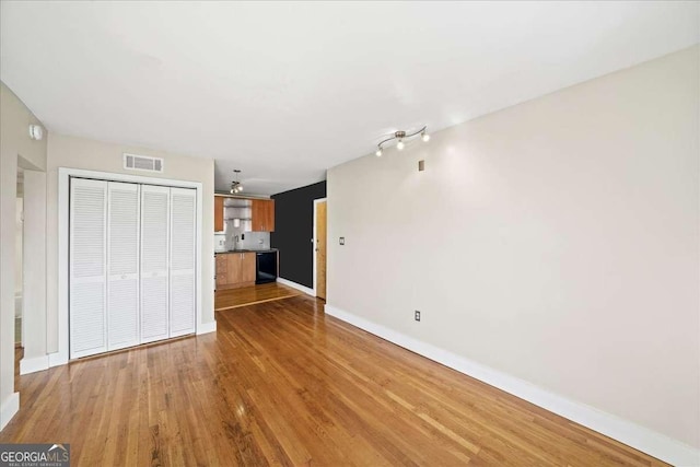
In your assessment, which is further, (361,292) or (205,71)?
(361,292)

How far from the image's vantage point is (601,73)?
6.00 ft

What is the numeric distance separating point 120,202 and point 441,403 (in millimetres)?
4120

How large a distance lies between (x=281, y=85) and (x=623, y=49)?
223cm

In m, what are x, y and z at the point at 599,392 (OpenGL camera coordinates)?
(1.81, -1.15, -1.87)

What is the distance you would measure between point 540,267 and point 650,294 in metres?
0.60

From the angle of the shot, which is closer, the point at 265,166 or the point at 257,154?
the point at 257,154

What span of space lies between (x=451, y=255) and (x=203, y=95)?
271 cm

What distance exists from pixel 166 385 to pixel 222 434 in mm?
1009

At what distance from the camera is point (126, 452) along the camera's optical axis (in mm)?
1683

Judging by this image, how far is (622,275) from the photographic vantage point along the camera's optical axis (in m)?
1.78

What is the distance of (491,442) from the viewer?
5.87 feet

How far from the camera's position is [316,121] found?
101 inches

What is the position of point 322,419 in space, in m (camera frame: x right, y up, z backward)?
(-0.22, -1.43, -1.99)

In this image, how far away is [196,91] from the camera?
6.59 feet

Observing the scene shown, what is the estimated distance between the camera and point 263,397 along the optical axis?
2236 millimetres

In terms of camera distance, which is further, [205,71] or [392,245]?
[392,245]

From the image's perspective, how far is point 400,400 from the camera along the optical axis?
2.22 m

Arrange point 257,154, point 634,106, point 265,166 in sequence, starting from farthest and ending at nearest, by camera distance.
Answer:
point 265,166 → point 257,154 → point 634,106

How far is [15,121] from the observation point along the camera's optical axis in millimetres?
2078

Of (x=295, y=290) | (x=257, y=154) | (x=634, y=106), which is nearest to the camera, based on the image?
(x=634, y=106)

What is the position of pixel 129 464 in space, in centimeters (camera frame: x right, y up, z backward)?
(-136, -142, -159)

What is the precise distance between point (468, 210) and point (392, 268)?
1.25 metres
